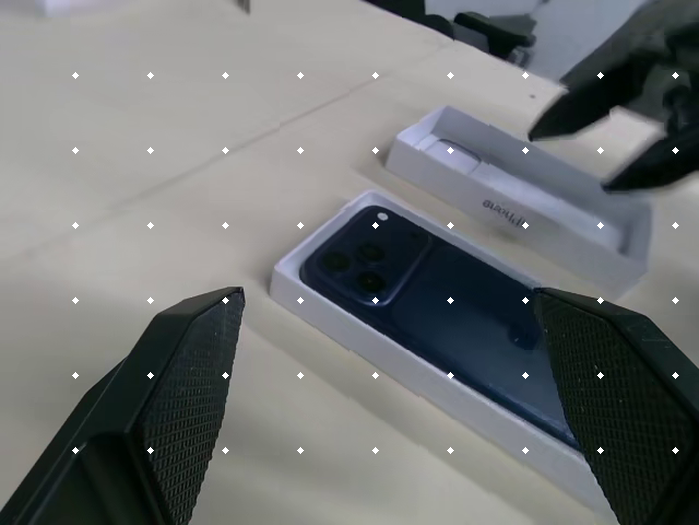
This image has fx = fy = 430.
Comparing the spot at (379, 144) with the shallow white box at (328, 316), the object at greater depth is the spot at (379, 144).
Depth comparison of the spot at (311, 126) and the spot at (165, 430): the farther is the spot at (311, 126).
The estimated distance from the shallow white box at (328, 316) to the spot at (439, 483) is 8 cm.
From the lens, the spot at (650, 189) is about 21 cm away.
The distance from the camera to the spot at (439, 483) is 16 cm.
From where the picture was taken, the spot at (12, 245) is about 19 cm away.
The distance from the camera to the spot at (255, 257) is 22 cm.
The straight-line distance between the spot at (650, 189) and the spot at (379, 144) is 19 cm.
